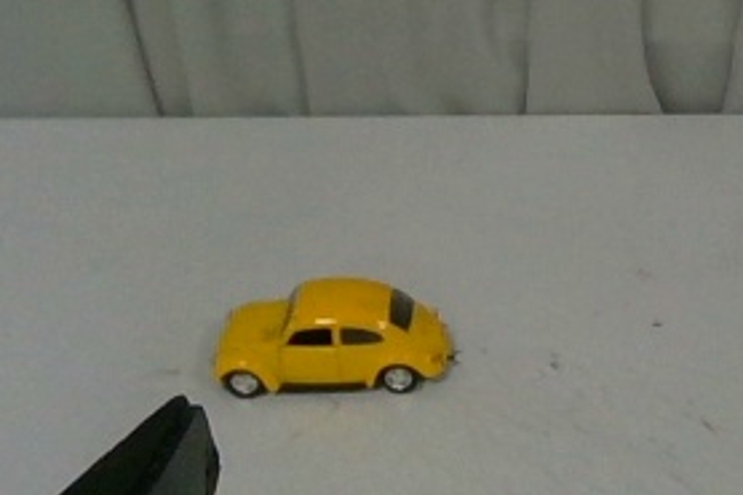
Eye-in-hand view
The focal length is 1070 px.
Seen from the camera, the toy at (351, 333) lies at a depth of 45 cm.
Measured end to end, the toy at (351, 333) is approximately 10 cm.
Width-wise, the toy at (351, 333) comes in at 5 cm.
